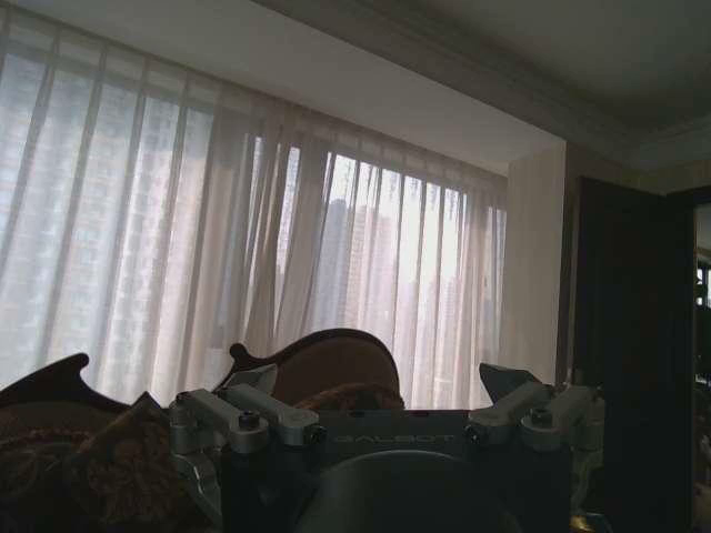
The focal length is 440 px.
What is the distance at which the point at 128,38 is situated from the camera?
204.4 centimetres

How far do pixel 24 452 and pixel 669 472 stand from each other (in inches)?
114.17

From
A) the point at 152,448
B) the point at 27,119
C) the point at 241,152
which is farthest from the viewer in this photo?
the point at 241,152

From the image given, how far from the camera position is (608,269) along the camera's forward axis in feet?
7.631

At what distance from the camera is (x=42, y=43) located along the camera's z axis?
205.9 centimetres

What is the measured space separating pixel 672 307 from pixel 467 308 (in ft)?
4.141

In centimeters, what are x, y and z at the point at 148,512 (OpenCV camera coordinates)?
(-58.1, 67.3, 120.9)

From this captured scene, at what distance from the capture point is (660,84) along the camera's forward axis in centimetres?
224.7

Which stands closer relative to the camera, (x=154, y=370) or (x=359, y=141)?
(x=154, y=370)

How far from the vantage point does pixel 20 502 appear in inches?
45.99

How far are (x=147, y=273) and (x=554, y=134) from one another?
2.299 m

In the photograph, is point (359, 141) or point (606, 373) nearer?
point (606, 373)

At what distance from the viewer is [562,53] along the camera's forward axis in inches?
82.67

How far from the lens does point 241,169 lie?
8.155 feet

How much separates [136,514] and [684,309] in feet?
9.308

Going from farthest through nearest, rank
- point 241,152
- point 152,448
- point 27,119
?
point 241,152
point 27,119
point 152,448

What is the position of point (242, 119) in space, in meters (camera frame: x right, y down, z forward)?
(-0.656, -0.872, 2.511)

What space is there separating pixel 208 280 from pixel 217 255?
14.2 centimetres

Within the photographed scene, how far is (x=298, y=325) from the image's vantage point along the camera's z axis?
260.4 centimetres

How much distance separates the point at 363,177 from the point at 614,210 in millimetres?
1491

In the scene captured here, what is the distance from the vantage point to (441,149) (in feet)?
9.385

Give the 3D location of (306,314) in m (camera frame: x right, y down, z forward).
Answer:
(-0.306, 0.262, 2.635)

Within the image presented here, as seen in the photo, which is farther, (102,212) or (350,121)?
(350,121)
